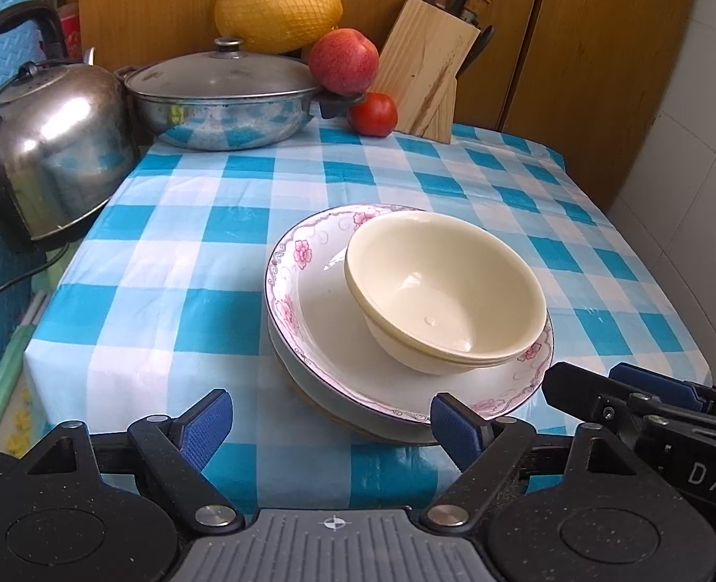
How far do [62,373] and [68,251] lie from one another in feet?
0.813

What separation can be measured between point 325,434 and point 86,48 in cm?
70.6

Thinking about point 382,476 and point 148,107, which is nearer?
point 382,476

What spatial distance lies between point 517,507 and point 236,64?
48.3cm

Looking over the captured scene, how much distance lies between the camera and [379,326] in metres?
0.178

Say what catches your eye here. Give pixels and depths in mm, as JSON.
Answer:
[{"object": "wooden knife block", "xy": [421, 83], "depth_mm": 509}, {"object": "lidded steel pan", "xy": [223, 103], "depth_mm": 352}, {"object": "netted yellow pomelo", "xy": [277, 0], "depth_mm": 365}, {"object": "tomato", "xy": [372, 114], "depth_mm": 493}, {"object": "steel kettle", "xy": [50, 146], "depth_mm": 297}, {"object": "bench", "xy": [240, 225], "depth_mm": 328}]

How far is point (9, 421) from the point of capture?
0.417 m

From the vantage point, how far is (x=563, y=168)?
0.673 meters

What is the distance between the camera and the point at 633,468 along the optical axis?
0.067 m

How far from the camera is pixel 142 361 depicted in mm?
213

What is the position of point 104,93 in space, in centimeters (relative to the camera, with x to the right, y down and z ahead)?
(-28.1, -22.9, 33.8)

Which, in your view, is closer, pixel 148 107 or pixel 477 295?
pixel 477 295

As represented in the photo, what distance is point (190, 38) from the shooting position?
495 mm

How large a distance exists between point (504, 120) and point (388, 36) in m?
0.284

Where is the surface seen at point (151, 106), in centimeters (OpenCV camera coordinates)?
(-22.1, -20.4, 35.4)

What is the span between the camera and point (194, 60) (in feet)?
1.290

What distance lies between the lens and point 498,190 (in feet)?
1.582

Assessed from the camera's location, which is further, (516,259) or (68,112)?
(68,112)
